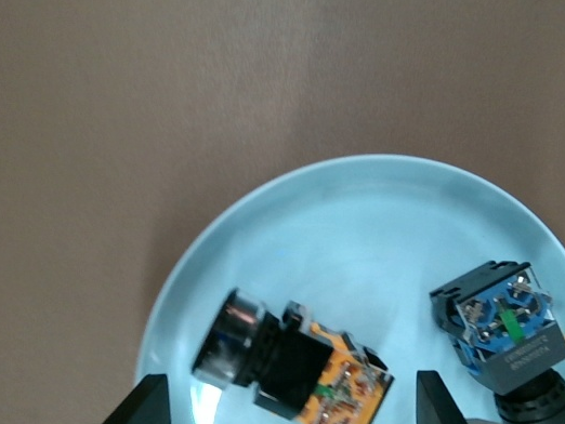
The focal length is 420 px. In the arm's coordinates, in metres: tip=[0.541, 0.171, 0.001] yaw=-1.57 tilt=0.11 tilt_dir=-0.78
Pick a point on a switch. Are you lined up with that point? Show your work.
Switch: at (297, 374)
Going straight down, the gripper lands at: (295, 381)
Error right in the picture ≈ 0.001 m
Error up in the picture ≈ 0.008 m
Picture right, in the arm's axes = (cos(yaw), sin(yaw)) = (cos(-1.57), sin(-1.57)) = (0.001, -1.000)
Picture up, in the arm's axes = (-sin(yaw), cos(yaw)) = (1.000, 0.001)
Move = error right × picture right + error up × picture up = 0.001 × (0.001, -1.000) + 0.008 × (1.000, 0.001) = (0.008, -0.001) m
Goal = tip + move = (0.541, 0.171) + (0.008, -0.001) = (0.549, 0.170) m
Length of the move = √(0.008² + (-0.001)²) = 0.008 m
Lined up (within 0.02 m)? 0.008 < 0.02, so yes
